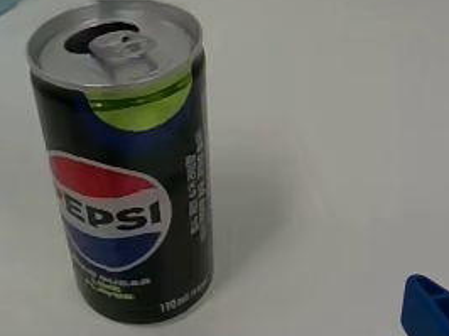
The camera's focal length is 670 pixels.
1. How long is it, the can? A rough figure will do.
112 mm
2. Hey, how wide's the can? A rough figure will do.
49 mm
